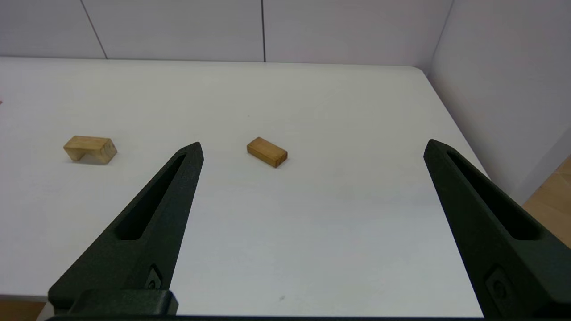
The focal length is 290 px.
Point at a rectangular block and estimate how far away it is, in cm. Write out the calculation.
Pixel: (267, 152)
Edges: (249, 143), (284, 161)
Size in the image = sqrt((284 - 249)^2 + (161 - 143)^2) = 39 px
True size ≈ 6.2 cm
Depth = focal length * true size / size in the image = 290 * 6.2 / 39 = 46.1 cm
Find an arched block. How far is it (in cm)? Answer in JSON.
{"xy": [90, 149], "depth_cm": 41.6}
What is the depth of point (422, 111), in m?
0.549
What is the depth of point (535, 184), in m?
0.383
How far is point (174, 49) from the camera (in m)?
0.671
